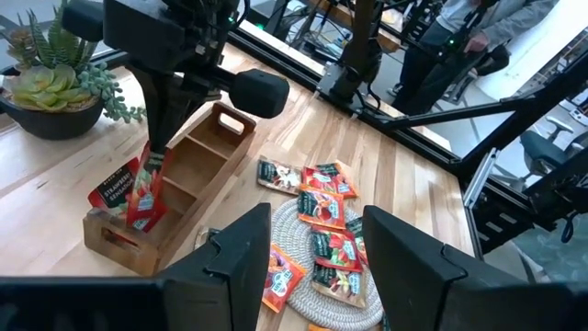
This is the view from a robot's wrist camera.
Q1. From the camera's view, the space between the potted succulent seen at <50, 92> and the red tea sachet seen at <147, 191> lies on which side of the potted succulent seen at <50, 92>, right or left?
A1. right

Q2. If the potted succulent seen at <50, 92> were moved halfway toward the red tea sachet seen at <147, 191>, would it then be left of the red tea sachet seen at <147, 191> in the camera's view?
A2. yes

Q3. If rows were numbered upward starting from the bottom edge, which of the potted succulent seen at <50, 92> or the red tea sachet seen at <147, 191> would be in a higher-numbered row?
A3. the potted succulent

